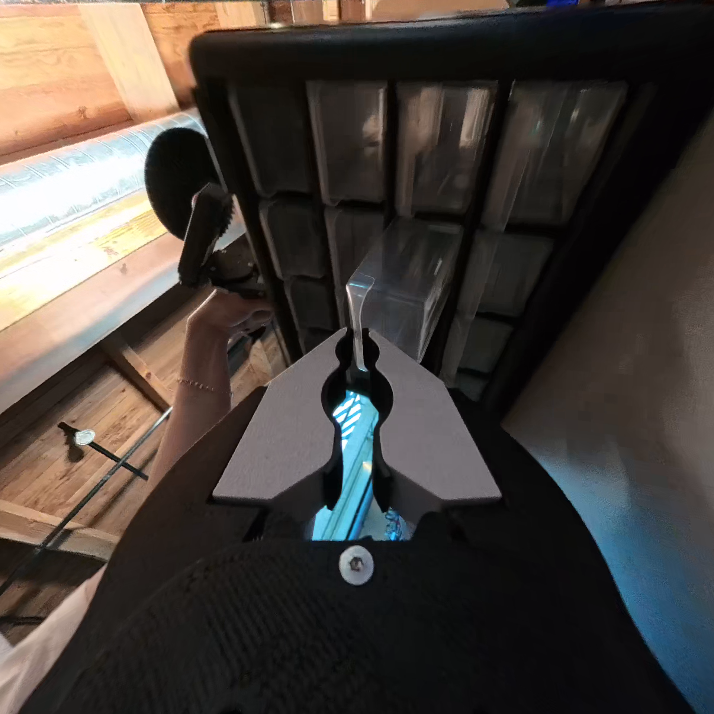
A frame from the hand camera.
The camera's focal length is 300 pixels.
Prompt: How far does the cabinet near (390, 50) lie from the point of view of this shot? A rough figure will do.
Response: 12 centimetres

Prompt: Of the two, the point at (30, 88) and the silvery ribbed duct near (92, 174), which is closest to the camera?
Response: the silvery ribbed duct near (92, 174)

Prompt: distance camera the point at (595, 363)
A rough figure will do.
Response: 12 centimetres

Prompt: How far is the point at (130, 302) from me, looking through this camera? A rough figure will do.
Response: 186 centimetres

